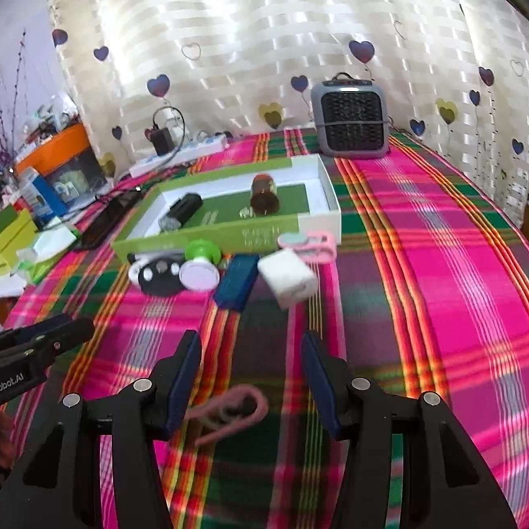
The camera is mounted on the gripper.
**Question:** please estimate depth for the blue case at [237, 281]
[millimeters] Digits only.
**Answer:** 194

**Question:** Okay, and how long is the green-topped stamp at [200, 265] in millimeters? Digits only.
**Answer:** 45

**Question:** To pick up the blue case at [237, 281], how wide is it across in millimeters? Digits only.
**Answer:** 26

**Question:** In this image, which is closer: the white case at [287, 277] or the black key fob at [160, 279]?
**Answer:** white case

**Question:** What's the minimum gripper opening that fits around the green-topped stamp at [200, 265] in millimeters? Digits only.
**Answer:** 26

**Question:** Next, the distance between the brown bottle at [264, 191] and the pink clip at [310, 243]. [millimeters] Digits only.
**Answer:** 91

